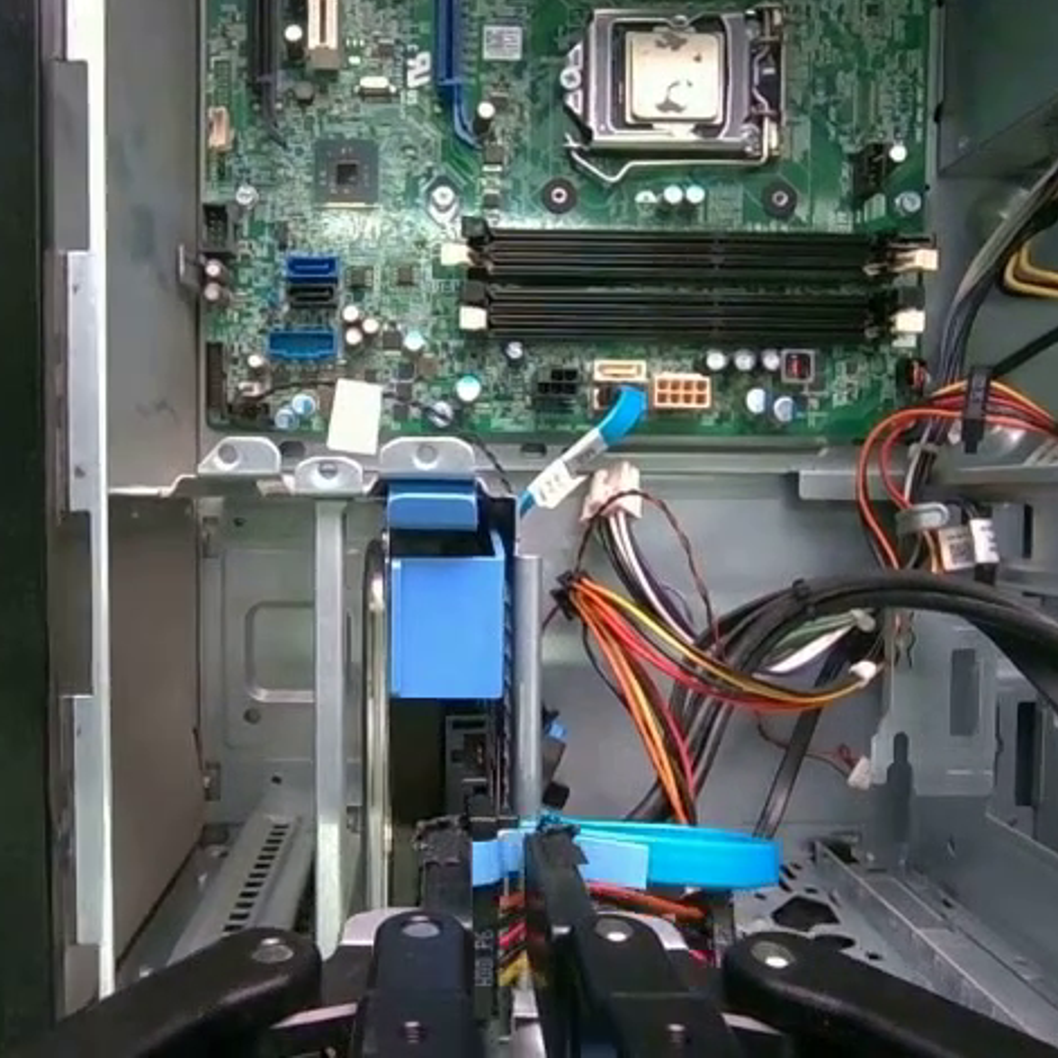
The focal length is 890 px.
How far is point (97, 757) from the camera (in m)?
0.16
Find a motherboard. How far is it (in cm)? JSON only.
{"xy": [505, 201], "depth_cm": 30.2}
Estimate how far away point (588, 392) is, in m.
0.30
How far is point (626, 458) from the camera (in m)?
0.31
